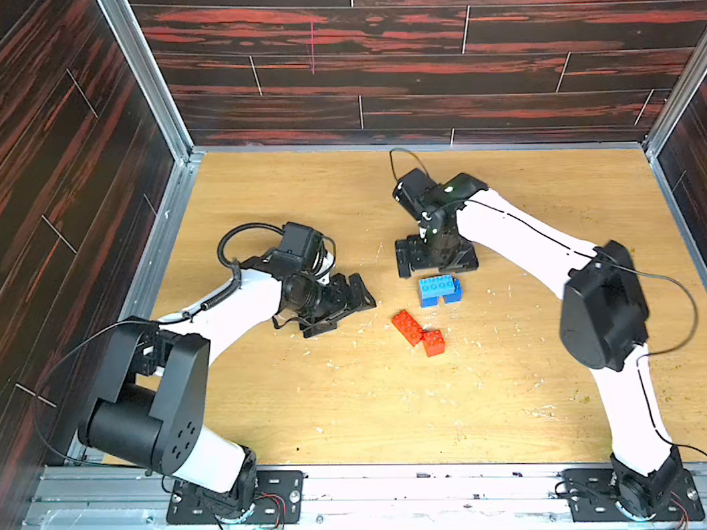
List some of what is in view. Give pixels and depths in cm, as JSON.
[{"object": "red 2x2 brick", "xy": [435, 343], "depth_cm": 87.4}, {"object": "red 2x4 brick", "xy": [410, 330], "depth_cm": 91.0}, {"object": "aluminium front rail", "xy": [508, 510], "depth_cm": 74.5}]
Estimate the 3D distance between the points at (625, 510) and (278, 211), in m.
0.834
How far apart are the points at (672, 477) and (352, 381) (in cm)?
50.0
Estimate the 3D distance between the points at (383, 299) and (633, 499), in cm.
50.5
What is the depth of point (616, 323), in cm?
56.0
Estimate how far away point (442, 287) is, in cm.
92.5
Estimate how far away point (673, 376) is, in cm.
87.4
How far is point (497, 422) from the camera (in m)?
0.829
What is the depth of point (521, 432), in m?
0.821
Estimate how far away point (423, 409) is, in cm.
84.0
